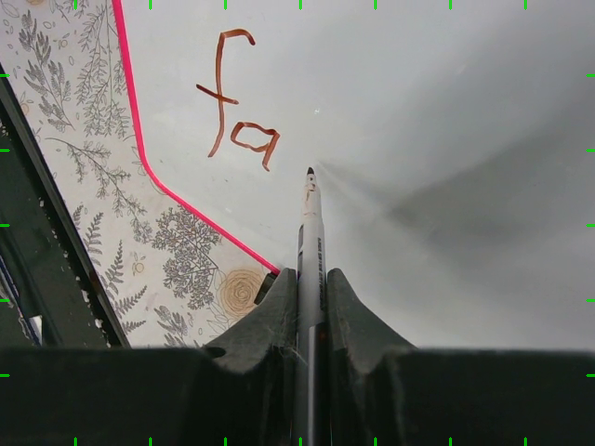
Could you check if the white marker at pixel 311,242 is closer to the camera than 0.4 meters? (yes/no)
Yes

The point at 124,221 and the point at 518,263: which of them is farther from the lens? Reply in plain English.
Comparing the point at 518,263 and the point at 124,221, the more distant object is the point at 124,221.

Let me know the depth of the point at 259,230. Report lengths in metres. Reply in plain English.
Along the camera's viewing axis, the point at 259,230 is 0.260 meters out.

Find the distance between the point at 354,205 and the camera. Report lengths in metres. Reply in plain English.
The camera is separated from the point at 354,205 by 0.201 meters.

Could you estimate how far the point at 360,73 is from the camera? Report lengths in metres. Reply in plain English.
The range from the camera to the point at 360,73 is 0.156 meters.

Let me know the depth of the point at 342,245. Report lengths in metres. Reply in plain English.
The point at 342,245 appears at a camera distance of 0.225 meters.

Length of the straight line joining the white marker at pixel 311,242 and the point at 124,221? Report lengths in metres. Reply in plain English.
Straight-line distance, the white marker at pixel 311,242 to the point at 124,221: 0.237 meters.

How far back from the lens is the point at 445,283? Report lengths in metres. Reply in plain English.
The z-distance from the camera to the point at 445,283 is 0.201 meters.

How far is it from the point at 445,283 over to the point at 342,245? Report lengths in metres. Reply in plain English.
A string stretched from the point at 445,283 to the point at 342,245 would measure 0.058 meters.

